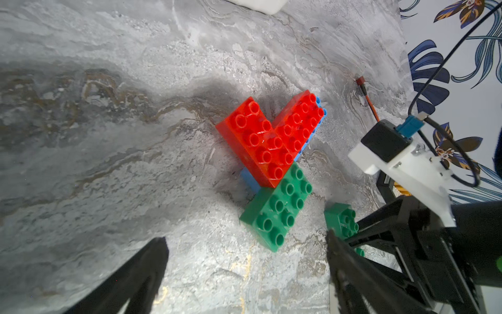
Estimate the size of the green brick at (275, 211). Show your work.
Actual size ≈ 6.3 cm
Endpoints: (255, 236), (304, 177)
Size in pixels = √((304 - 255)² + (236 - 177)²) = 77 px
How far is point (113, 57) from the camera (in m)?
0.124
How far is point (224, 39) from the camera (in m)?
0.174
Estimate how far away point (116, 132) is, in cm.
12.0
